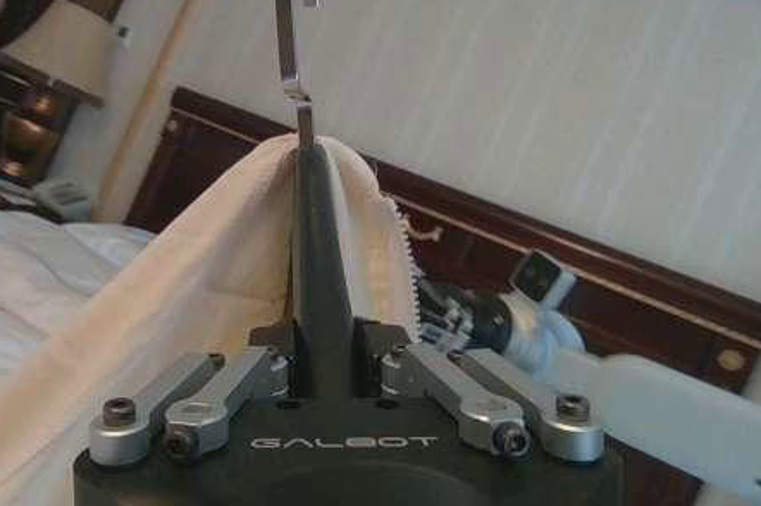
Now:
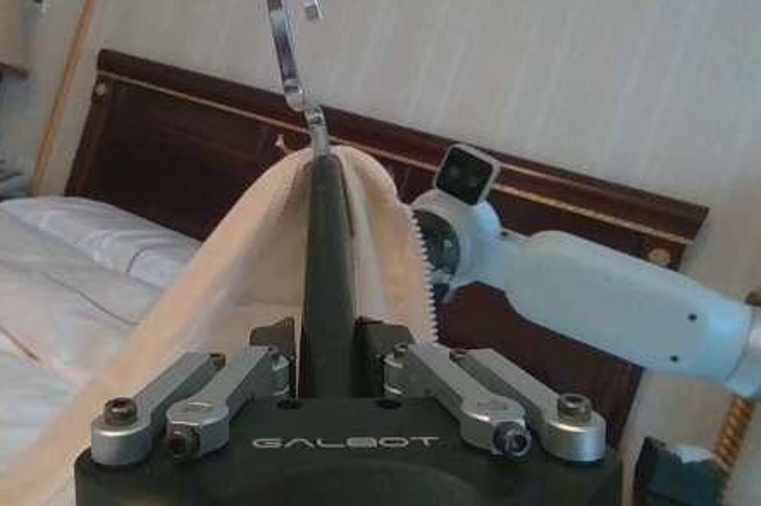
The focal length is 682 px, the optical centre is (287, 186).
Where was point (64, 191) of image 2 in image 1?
[124, 221]
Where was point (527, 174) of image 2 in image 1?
[595, 257]
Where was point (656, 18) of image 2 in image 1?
[744, 111]
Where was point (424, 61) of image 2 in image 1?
[497, 131]
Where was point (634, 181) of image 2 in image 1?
[708, 276]
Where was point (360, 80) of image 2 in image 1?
[430, 143]
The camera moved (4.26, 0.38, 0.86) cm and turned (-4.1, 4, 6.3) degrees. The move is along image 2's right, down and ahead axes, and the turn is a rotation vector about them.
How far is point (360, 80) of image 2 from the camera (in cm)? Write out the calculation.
Match in image 1: (430, 143)
Lens distortion: small
With the camera's turn undone = (430, 143) rotated by (4.1, -4, -6.3) degrees = (374, 82)
Shift in x = 374 - 360 = 14 px
Pixels from centre = 374 - 287 = 87 px
Depth = (focal length * move right - pixels from centre * move ahead) / shift = (682 * 4.26 - 87 * 0.86) / 14 = (2905.32 - 74.82) / 14 = 2830.5 / 14 = 202.2 cm
